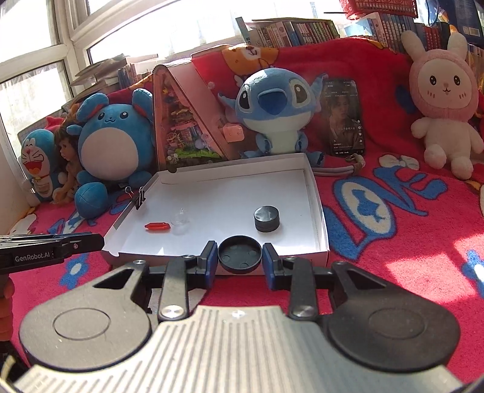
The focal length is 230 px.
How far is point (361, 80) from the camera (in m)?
0.38
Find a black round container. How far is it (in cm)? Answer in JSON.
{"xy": [266, 219], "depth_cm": 28.7}
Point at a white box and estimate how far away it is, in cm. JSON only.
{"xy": [318, 211], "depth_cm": 27.2}
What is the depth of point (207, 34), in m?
0.60
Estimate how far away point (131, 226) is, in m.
0.35
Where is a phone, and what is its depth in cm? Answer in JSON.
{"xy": [343, 116], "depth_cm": 40.9}
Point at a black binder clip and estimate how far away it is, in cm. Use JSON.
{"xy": [140, 198], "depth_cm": 38.2}
